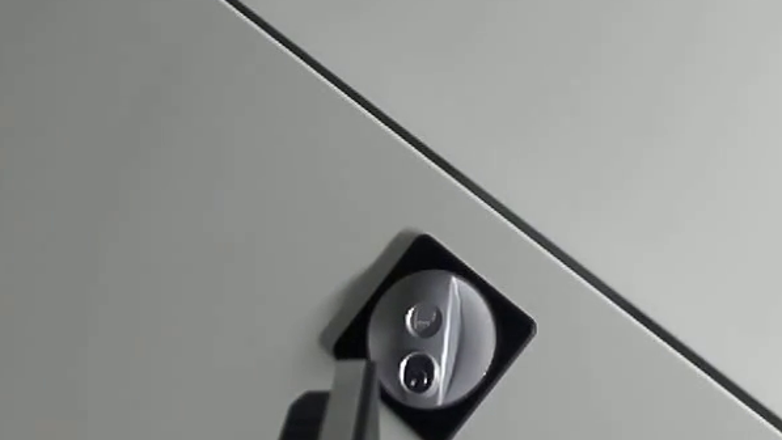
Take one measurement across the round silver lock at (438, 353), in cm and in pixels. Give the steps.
True size ≈ 7.8 cm
Opposite edges: (406, 276), (458, 400)
Size in the image = √((458 − 406)² + (400 − 276)²) = 134 px
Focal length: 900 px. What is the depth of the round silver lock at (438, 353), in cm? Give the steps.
Depth = focal length × true size ÷ size in the image = 900 × 7.8 ÷ 134 = 52.4 cm
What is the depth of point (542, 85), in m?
0.525
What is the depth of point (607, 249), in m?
0.497
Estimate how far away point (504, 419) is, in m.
0.495
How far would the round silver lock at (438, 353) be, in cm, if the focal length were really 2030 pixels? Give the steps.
Depth = focal length × true size ÷ size in the image = 2030 × 7.8 ÷ 134 = 118.2 cm
